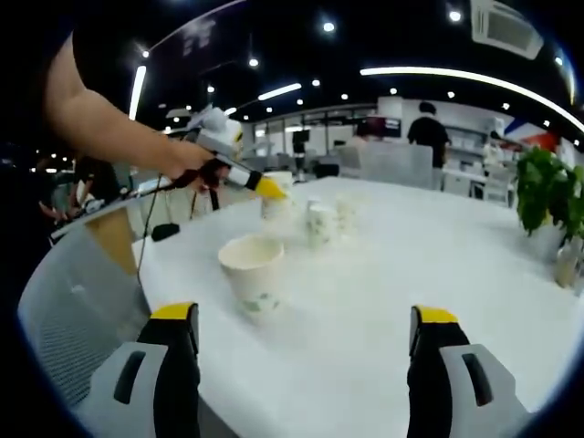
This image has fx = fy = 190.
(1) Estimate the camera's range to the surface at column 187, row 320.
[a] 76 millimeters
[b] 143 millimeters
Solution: [a]
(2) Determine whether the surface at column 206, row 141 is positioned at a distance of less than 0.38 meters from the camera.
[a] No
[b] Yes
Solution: [b]
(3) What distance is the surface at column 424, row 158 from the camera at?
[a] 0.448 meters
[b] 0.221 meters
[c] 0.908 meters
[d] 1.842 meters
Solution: [c]
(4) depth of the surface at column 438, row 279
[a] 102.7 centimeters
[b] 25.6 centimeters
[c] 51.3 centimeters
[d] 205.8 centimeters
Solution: [b]
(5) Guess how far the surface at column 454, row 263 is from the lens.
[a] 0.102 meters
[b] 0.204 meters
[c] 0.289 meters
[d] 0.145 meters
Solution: [c]
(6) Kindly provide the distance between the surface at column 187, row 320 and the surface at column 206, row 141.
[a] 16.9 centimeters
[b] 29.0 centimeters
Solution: [b]
